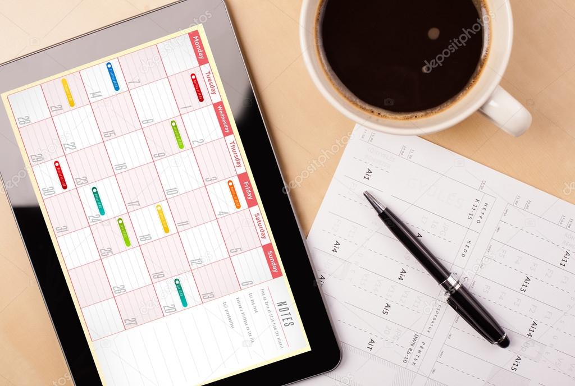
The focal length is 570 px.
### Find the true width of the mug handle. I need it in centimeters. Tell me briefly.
1.7 centimetres, roughly.

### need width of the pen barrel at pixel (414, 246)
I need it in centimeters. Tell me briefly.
About 0.9 centimetres.

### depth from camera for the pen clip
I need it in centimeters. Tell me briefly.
Somewhere near 36.4 centimetres.

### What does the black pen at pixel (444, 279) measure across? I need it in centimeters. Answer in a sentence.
I'd say 0.9 centimetres.

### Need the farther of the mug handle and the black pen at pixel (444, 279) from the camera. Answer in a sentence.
I think the black pen.

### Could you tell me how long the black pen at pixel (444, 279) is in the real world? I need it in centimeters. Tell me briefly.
About 13.4 centimetres, I think.

